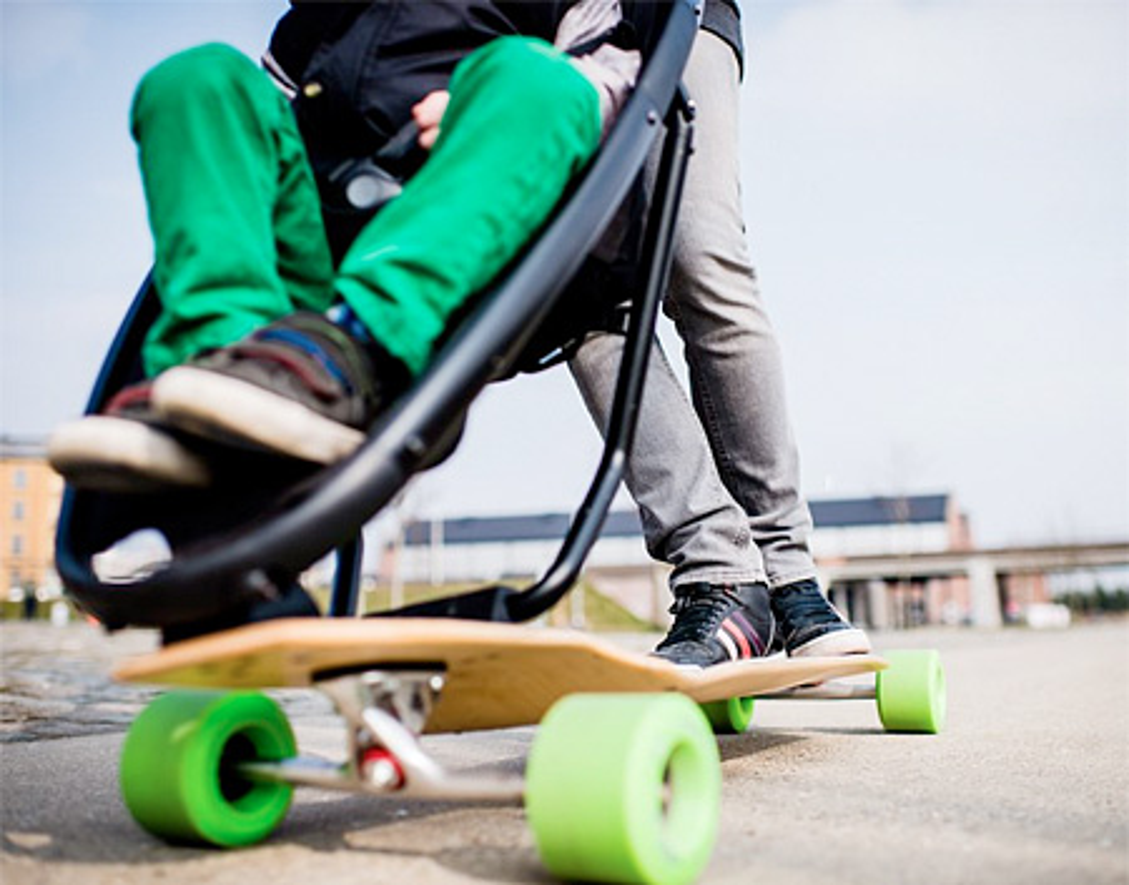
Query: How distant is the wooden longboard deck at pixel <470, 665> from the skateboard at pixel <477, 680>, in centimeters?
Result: 6
